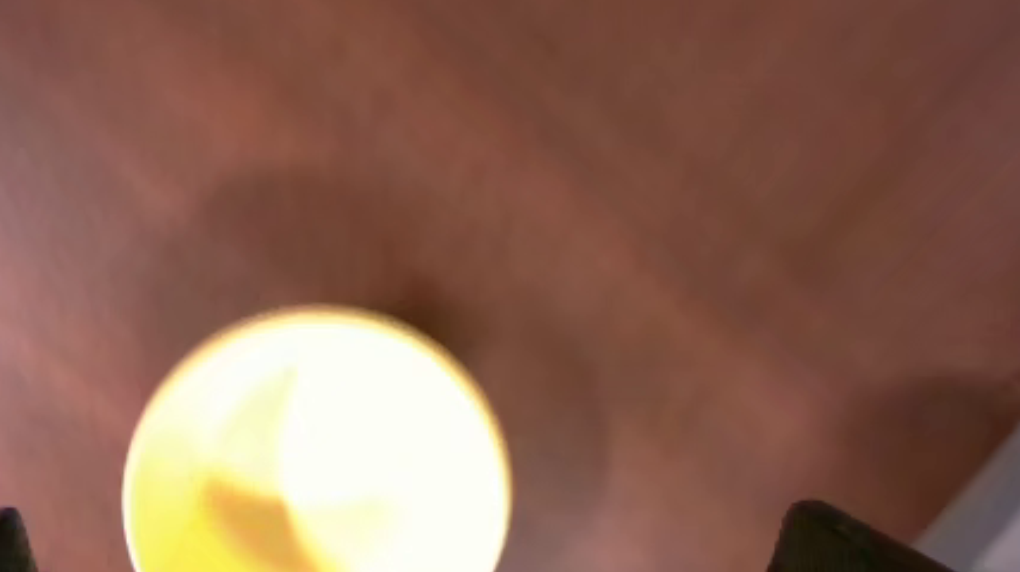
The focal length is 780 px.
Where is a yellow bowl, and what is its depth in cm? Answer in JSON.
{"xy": [320, 487], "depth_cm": 29.0}
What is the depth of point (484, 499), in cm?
25.7
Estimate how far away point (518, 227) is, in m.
0.292
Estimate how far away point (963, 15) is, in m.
0.298
